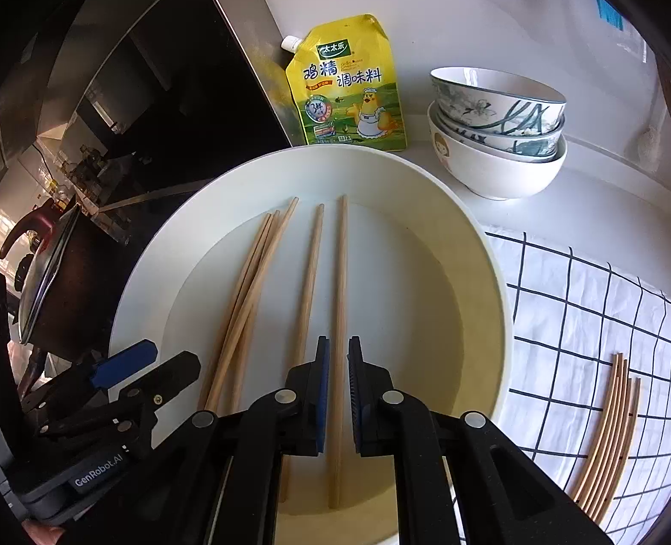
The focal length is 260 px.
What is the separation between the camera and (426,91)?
23.5 cm

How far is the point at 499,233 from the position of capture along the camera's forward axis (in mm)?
186

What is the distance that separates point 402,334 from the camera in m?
0.163

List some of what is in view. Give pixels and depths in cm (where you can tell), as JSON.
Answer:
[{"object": "white checked cloth", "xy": [571, 302]}, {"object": "yellow seasoning pouch", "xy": [349, 89], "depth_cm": 24.7}, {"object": "single wooden chopstick", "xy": [339, 294], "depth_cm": 18.6}]

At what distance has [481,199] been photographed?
229 mm

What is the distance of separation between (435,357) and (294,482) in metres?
0.124

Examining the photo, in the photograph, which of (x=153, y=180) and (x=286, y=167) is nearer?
(x=286, y=167)

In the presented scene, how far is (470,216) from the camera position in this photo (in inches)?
4.93

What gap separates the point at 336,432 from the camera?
0.141 meters

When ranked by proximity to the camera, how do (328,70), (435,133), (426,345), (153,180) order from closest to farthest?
(426,345)
(435,133)
(328,70)
(153,180)

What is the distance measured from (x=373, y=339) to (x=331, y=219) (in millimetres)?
110

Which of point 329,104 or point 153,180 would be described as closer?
point 329,104

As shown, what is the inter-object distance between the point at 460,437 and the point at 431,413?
0.046 feet

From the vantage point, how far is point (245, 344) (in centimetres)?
18.5

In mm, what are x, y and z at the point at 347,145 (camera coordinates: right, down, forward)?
(9, -97, 184)

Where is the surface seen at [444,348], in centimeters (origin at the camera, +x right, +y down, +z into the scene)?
(6.9, 4.7, 15.0)

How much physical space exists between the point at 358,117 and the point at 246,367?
0.923 feet

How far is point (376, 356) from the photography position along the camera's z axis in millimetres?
160
